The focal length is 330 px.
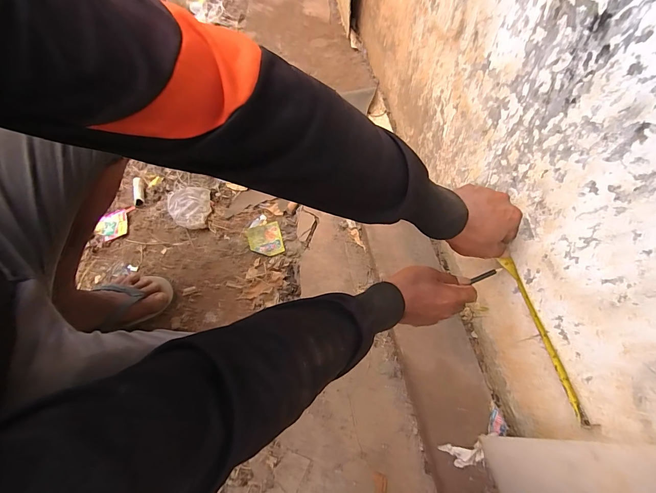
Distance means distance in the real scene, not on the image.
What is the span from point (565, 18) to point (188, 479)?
0.485m

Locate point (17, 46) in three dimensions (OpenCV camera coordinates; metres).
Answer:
(-0.159, -0.102, 0.171)

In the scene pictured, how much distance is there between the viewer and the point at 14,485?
5.94 inches

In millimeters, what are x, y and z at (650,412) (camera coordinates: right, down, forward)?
(286, 147, 295)

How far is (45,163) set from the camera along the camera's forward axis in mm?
427

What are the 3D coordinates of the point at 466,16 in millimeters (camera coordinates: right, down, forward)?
(192, -320, 463)

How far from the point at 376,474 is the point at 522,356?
290 millimetres

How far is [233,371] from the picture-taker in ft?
0.845

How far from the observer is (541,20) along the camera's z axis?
33.9cm

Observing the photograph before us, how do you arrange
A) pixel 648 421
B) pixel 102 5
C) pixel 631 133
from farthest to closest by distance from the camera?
1. pixel 648 421
2. pixel 631 133
3. pixel 102 5

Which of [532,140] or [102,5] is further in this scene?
[532,140]

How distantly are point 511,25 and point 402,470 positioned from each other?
630mm

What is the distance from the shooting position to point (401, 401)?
56.9 centimetres

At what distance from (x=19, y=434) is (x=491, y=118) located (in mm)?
536

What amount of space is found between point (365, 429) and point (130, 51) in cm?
57.8

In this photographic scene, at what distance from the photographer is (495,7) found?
15.76 inches

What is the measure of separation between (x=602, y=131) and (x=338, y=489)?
0.574m

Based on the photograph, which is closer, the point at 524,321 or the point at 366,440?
the point at 524,321

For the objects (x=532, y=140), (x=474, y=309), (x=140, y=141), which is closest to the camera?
(x=140, y=141)

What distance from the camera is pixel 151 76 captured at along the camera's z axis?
198 millimetres

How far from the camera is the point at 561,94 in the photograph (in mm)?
329

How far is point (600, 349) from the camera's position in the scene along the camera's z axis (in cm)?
33.8

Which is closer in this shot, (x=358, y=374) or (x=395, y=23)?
(x=358, y=374)
